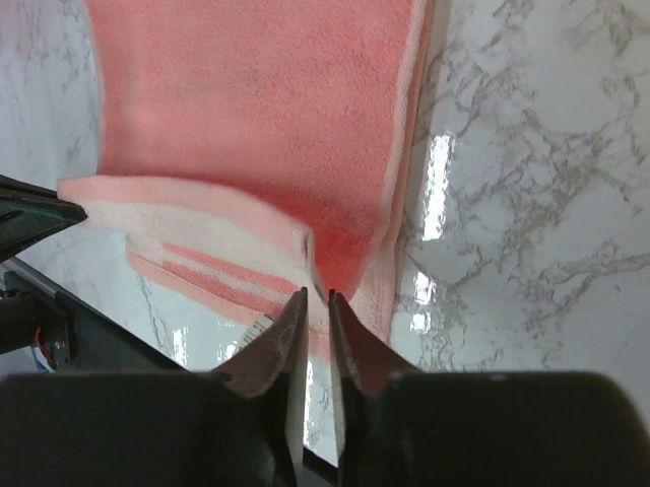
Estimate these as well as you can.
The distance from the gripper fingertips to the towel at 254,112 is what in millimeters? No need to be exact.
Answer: About 108 mm.
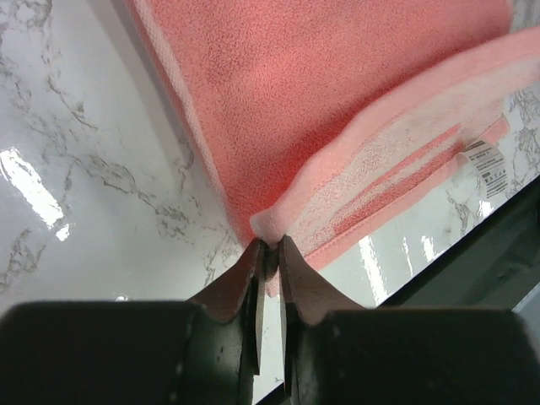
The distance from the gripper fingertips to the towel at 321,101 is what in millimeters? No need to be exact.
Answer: About 84 mm.
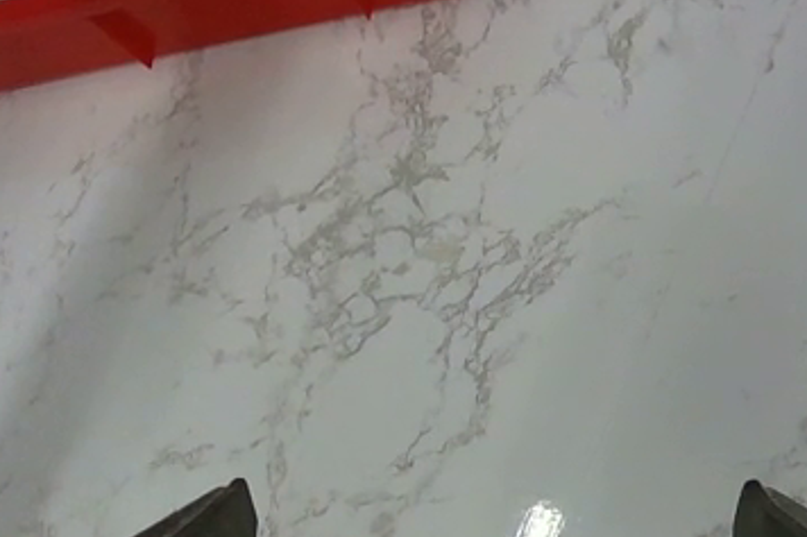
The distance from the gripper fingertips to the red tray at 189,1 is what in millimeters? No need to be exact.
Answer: About 426 mm.
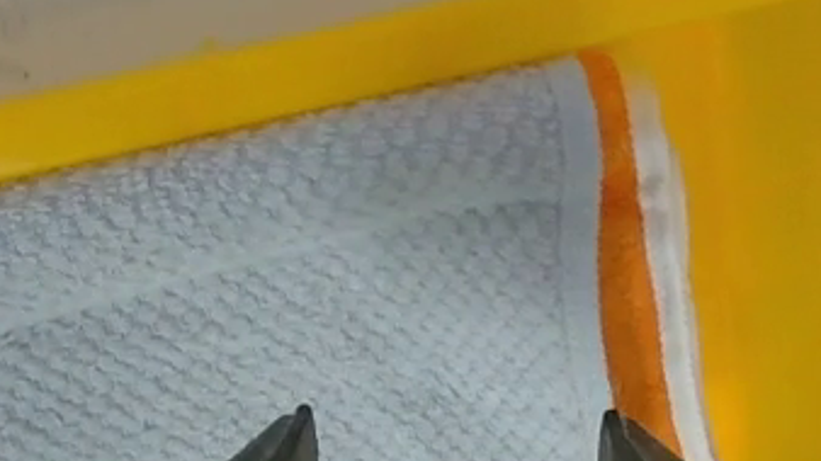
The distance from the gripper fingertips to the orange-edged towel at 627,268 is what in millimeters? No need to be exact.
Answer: About 63 mm.
